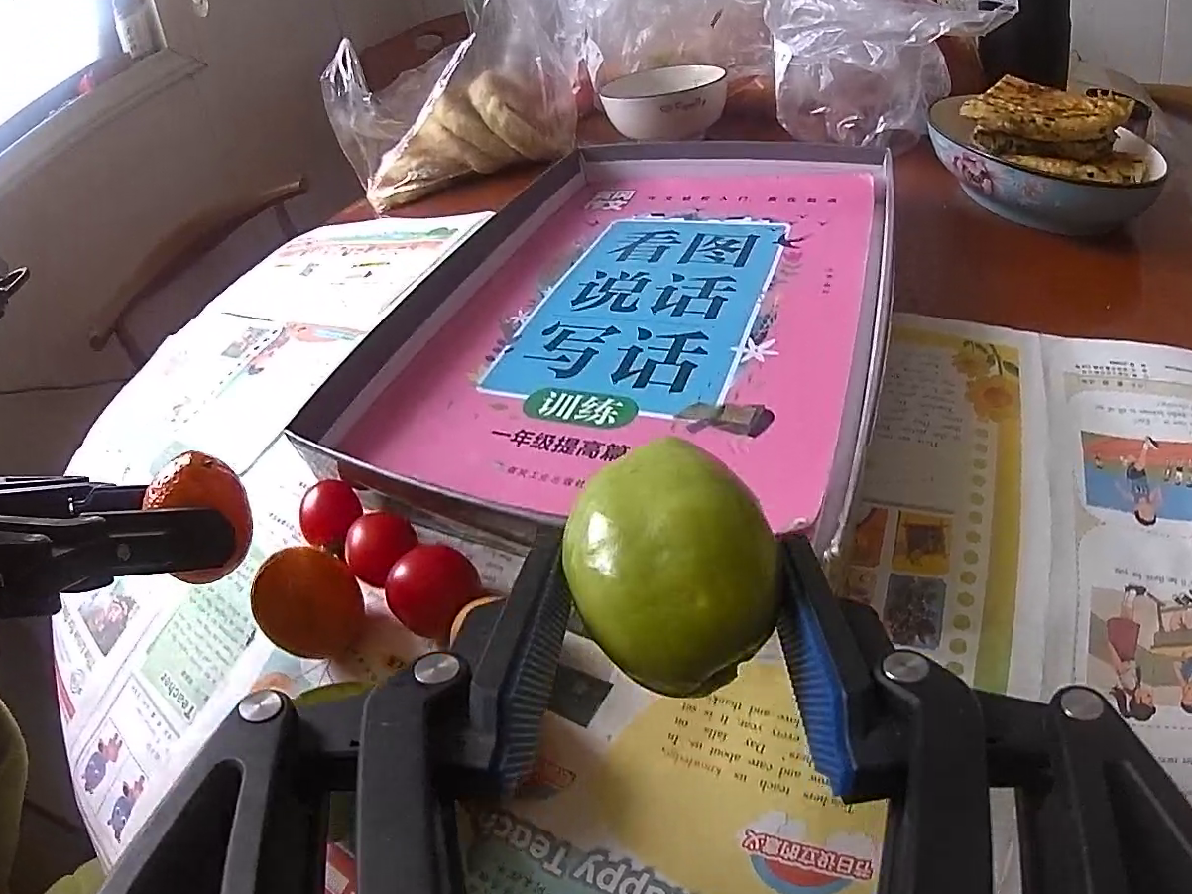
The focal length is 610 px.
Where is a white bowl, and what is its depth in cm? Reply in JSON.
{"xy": [671, 104], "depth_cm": 45.7}
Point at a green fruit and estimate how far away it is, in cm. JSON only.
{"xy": [671, 557], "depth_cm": 9.5}
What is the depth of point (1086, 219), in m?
0.304
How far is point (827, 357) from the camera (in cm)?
25.4
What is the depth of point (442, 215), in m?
0.478
